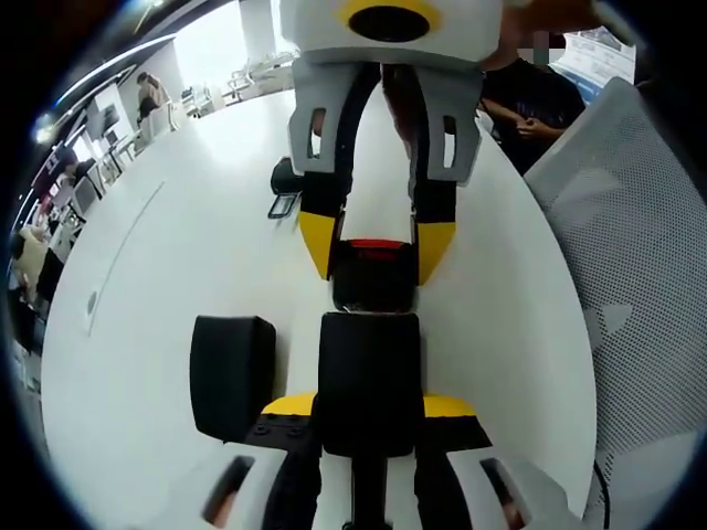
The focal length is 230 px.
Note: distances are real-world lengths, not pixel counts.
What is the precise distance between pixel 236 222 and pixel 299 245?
0.255 feet

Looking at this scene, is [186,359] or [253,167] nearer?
[186,359]

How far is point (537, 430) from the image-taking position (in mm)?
99

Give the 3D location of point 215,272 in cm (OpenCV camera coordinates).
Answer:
(-12.2, -0.6, 16.6)

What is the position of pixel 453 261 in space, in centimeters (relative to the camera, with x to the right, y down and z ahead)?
(6.7, -1.4, 16.5)

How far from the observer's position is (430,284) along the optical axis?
0.512ft

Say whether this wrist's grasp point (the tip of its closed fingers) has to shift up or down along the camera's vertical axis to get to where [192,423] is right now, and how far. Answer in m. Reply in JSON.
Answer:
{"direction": "down", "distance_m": 0.041}

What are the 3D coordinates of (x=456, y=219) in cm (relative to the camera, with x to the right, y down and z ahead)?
(8.1, -5.3, 18.7)

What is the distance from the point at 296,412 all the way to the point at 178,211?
0.926 ft

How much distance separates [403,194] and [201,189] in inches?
9.95

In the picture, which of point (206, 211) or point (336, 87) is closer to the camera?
point (336, 87)

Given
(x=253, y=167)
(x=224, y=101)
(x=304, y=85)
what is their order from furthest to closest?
(x=224, y=101)
(x=253, y=167)
(x=304, y=85)

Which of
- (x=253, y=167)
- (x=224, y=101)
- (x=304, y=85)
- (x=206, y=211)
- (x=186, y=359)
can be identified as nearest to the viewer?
(x=304, y=85)

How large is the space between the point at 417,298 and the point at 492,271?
0.219 ft

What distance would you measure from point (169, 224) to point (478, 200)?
348mm

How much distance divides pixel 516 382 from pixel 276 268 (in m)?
0.187

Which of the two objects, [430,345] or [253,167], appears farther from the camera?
[253,167]

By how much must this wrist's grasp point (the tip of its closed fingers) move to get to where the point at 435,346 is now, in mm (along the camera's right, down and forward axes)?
(41, -18, 19)

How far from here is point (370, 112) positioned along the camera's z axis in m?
0.324

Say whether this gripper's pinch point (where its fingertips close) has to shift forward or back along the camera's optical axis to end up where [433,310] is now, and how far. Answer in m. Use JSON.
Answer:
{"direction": "forward", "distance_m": 0.031}

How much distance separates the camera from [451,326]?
0.141m

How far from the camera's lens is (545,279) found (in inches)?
6.09

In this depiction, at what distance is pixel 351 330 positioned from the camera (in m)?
0.102

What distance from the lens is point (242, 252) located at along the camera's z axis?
175mm

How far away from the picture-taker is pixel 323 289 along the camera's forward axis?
0.156m

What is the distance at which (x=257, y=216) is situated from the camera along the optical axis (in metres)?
0.196

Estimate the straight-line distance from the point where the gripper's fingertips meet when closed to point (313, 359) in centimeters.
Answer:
3.9
